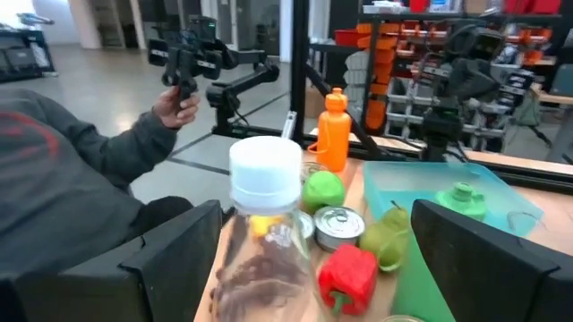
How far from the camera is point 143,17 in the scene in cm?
553.2

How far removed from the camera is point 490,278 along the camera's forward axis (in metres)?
0.070

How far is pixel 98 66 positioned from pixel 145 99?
2381 millimetres

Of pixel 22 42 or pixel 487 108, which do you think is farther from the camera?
pixel 22 42

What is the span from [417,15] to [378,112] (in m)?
0.831

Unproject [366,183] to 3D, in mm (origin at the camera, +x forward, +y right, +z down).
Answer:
(576, 157, 44)

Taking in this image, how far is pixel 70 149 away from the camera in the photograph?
2.265 ft

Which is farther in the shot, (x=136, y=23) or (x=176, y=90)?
(x=136, y=23)

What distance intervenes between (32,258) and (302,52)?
2.299ft

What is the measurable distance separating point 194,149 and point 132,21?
4.617 meters

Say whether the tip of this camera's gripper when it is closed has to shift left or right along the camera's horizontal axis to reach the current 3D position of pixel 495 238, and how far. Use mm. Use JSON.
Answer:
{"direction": "right", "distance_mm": 41}

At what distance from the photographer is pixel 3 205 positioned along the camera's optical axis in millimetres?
535

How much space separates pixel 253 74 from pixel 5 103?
62.2cm

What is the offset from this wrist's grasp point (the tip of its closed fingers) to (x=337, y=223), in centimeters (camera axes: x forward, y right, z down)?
(36.9, 7.2, 8.3)

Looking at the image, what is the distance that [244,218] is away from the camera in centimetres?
12.2

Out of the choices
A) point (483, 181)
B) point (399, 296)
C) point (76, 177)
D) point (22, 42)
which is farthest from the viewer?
point (22, 42)

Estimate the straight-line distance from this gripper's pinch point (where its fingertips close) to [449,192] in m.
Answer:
0.234

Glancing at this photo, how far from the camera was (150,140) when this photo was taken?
0.755m

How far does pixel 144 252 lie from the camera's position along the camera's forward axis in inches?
2.57

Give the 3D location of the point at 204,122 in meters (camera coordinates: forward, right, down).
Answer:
(3.317, -0.955, -0.457)

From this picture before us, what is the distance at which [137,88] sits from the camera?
4283 millimetres

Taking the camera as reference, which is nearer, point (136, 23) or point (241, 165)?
point (241, 165)

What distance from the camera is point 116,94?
3.970 meters

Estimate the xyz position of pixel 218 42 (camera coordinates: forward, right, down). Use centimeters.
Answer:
(74.2, -18.0, -30.7)

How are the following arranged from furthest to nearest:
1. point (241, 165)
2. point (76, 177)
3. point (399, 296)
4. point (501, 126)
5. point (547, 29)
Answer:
point (501, 126) → point (547, 29) → point (76, 177) → point (399, 296) → point (241, 165)

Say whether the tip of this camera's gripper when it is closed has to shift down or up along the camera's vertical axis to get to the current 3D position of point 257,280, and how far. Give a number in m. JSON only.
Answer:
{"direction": "down", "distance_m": 0.035}

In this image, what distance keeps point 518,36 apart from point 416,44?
57.5 centimetres
